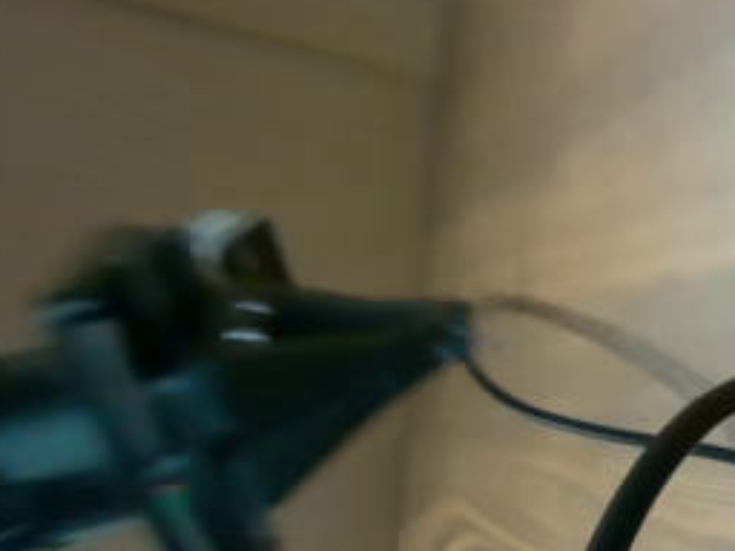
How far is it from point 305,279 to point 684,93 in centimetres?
50.8

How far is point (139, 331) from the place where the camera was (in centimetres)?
26.0

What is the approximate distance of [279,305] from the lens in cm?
28.0

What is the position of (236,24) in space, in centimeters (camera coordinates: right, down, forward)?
(-12.3, -24.8, 99.4)

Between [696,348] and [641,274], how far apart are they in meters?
0.081

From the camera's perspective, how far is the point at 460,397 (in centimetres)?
86.1

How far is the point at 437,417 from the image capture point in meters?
0.905

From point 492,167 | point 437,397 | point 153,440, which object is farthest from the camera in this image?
point 437,397

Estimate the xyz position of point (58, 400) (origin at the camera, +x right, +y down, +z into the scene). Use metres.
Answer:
(-0.077, 0.033, 0.256)

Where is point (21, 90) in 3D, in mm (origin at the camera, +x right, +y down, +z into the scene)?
(-308, -167, 945)

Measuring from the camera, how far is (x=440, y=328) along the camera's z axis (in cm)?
26.1

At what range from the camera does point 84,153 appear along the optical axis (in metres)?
0.951

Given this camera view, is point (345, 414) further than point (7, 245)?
No

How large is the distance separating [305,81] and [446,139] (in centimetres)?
15.4

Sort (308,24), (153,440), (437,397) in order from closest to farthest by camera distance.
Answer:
(153,440)
(437,397)
(308,24)

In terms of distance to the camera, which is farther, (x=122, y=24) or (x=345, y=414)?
(x=122, y=24)

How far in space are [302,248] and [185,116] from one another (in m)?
0.168

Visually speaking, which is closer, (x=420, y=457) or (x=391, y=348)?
(x=391, y=348)

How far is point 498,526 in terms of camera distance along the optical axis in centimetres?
73.9

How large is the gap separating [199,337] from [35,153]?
2.426ft

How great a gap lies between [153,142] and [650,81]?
0.527m

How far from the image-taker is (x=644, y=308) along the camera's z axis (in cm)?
57.4

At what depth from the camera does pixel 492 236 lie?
2.731 feet
